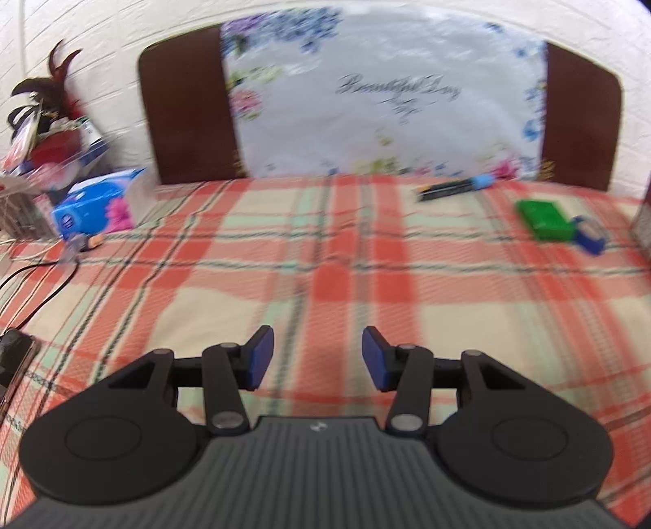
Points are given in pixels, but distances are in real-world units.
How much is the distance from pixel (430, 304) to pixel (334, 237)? 0.109m
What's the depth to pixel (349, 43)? 0.318m
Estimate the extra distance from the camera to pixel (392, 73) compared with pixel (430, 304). 0.126m
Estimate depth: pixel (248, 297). 0.227m
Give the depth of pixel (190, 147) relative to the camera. 0.427m
